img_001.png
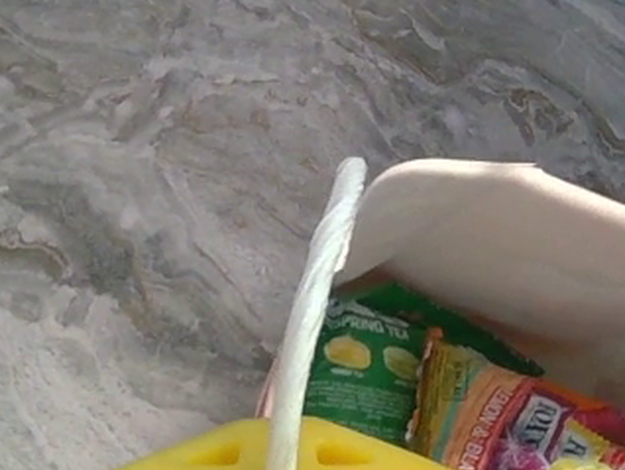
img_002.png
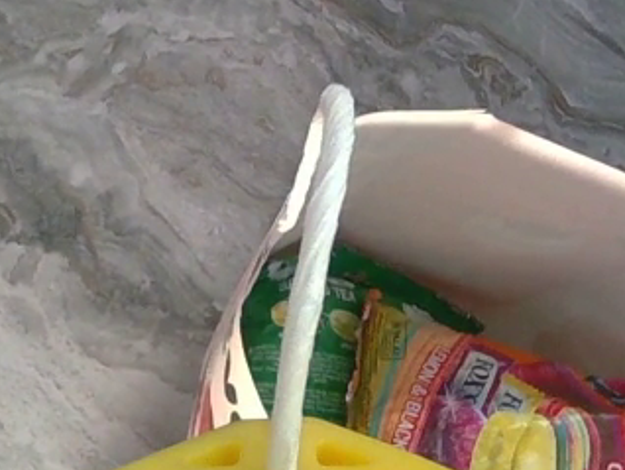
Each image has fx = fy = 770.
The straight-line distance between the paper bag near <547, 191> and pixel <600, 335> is 9.8 centimeters.
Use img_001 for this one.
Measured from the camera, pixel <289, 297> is 45.3 centimeters away.
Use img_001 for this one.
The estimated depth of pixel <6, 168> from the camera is 42.8 centimeters.
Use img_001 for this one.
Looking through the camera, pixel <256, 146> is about 48.5 centimeters away.
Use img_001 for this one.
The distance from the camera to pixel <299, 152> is 49.3 centimeters.
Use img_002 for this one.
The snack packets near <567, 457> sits 25.7 centimeters from the camera.
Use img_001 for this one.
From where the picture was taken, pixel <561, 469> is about 25.8 centimeters away.
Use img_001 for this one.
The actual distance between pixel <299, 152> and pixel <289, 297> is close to 9.8 centimeters.
